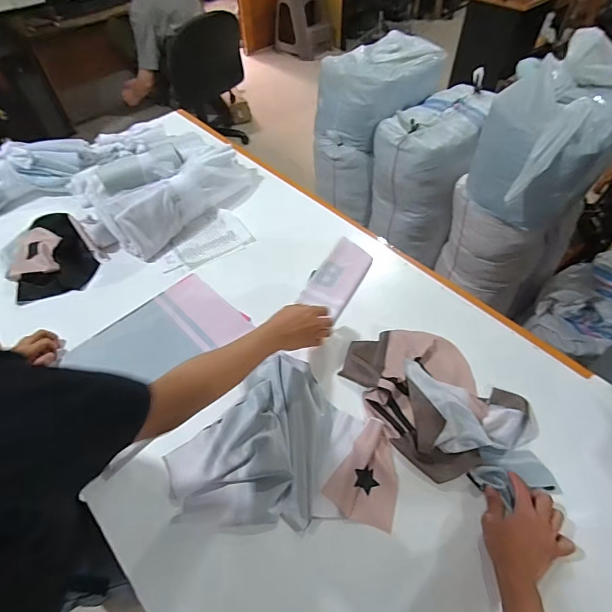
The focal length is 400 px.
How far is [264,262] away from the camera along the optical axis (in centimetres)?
94.2

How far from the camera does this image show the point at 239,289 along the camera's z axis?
0.894 m

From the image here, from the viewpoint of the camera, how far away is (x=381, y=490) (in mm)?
631

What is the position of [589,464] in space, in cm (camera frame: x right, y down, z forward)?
(45.4, 25.3, 63.5)

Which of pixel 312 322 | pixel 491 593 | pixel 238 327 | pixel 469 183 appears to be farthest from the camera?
pixel 469 183

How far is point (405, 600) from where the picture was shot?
556 mm

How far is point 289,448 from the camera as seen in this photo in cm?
65.9

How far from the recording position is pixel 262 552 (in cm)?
58.1

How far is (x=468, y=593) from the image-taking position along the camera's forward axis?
1.809 ft

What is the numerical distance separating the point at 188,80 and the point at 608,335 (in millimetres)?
2579

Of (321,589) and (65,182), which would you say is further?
(65,182)

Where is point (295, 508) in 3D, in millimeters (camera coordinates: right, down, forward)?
(-17, 312, 611)

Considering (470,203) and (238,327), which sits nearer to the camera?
(238,327)

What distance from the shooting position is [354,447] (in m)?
0.661

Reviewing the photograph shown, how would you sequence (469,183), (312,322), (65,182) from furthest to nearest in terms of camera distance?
(469,183) > (65,182) > (312,322)

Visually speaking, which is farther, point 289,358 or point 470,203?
point 470,203

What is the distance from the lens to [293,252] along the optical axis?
95.3cm

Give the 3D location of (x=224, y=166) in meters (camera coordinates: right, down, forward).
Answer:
(-0.215, -0.366, 1.045)

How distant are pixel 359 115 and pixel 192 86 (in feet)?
5.047

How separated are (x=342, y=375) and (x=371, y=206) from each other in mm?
1050

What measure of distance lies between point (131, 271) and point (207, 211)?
0.813 feet

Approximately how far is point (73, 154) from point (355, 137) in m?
0.953

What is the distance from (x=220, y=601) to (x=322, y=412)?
0.996 ft
